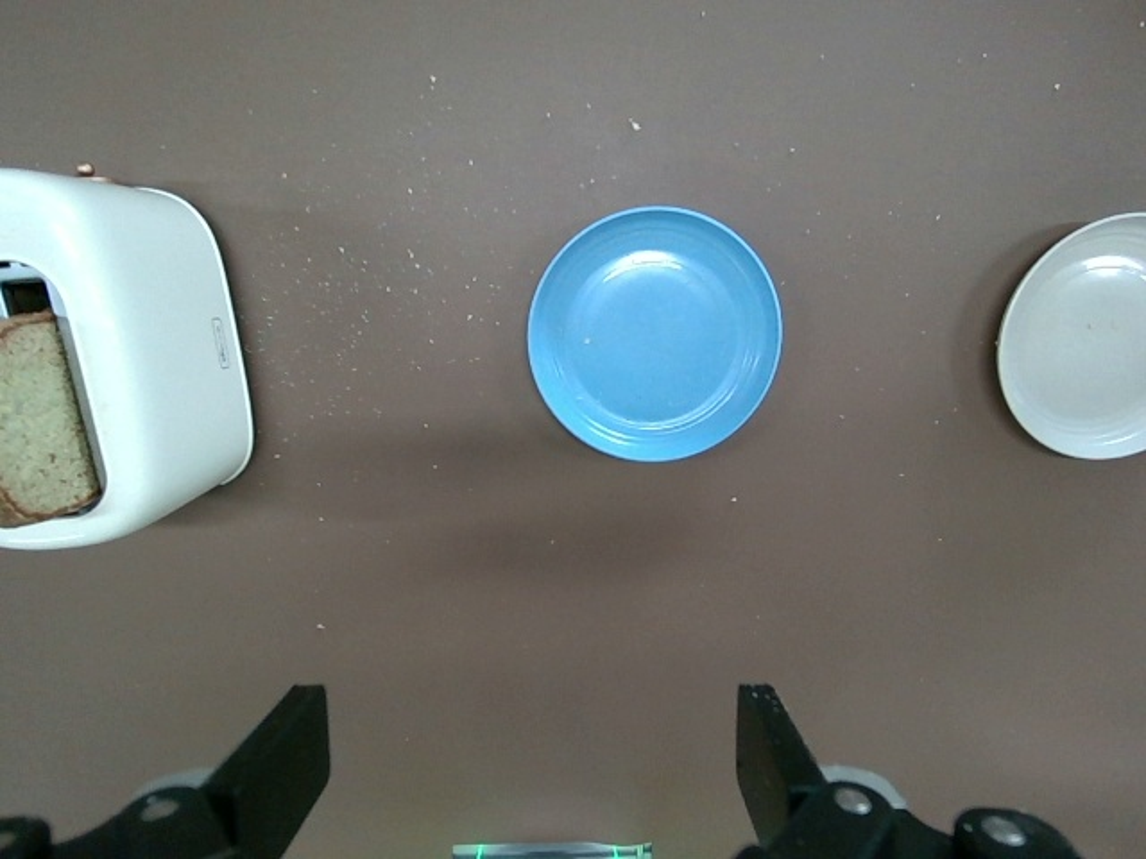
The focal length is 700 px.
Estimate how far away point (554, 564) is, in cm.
61.0
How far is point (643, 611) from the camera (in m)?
0.623
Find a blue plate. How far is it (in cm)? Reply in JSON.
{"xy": [654, 317], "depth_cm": 55.5}
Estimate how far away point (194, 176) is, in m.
0.525
